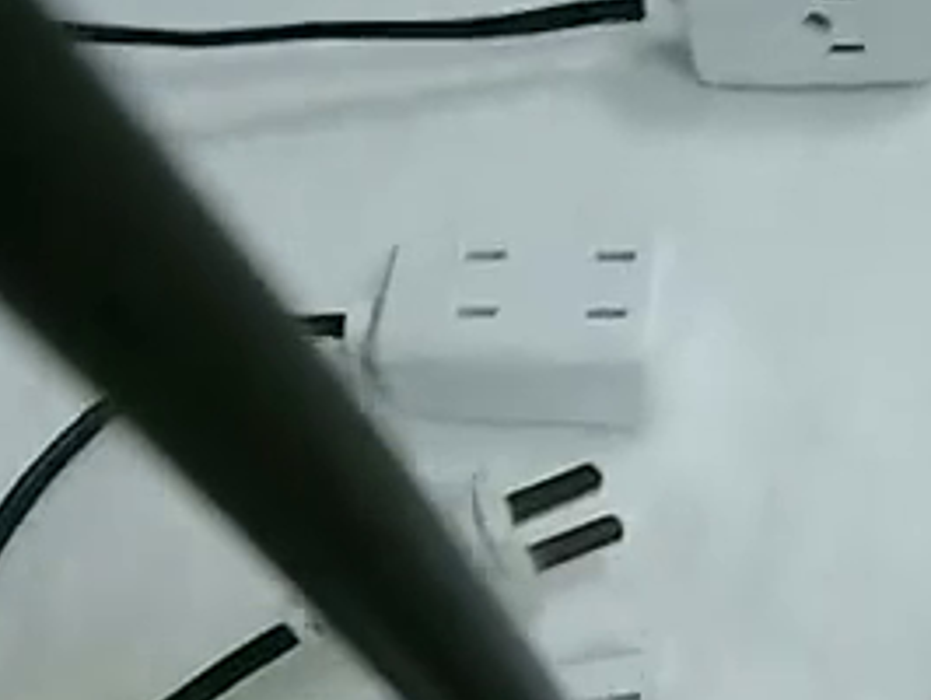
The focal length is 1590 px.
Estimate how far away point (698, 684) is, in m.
0.246
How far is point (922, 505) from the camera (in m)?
0.254
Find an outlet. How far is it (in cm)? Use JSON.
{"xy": [495, 327], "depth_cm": 25.4}
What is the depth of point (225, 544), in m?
0.272
